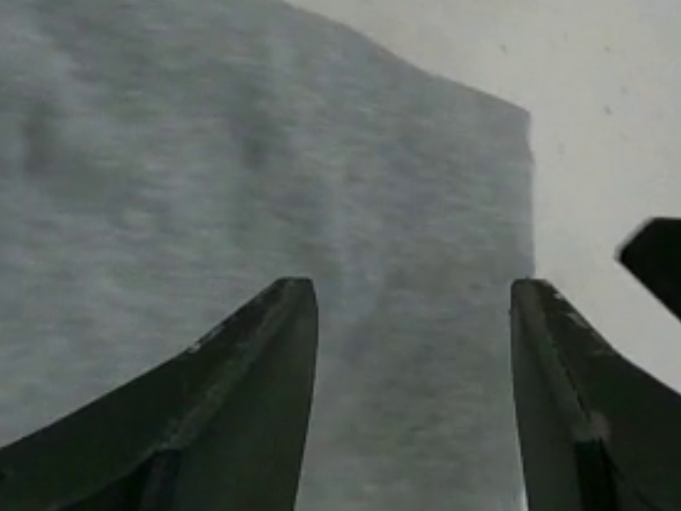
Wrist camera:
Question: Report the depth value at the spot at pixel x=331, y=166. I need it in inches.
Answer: ~11 inches

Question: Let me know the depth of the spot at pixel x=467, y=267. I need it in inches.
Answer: ~12 inches

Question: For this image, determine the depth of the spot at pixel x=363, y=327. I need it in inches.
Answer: ~11 inches

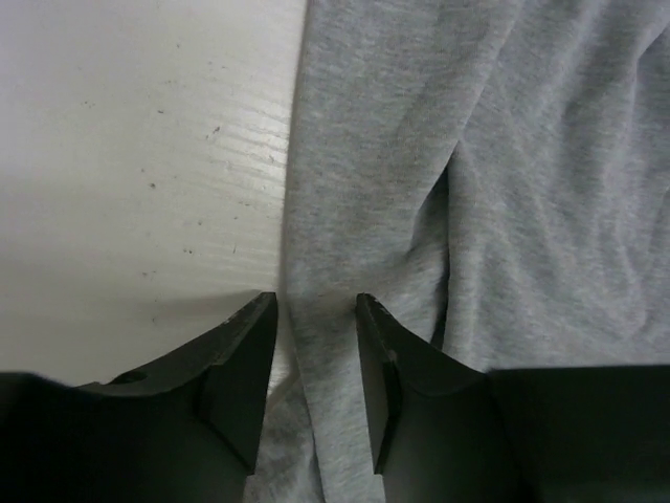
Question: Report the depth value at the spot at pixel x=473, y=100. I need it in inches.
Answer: ~6 inches

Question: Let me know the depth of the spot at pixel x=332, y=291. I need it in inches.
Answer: ~6 inches

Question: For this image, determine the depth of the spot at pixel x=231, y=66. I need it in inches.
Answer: ~5 inches

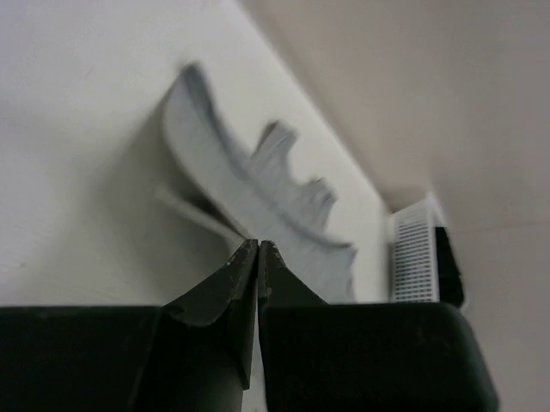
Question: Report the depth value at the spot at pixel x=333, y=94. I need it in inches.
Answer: ~24 inches

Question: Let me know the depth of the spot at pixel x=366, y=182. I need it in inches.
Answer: ~30 inches

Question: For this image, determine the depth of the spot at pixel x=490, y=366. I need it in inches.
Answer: ~30 inches

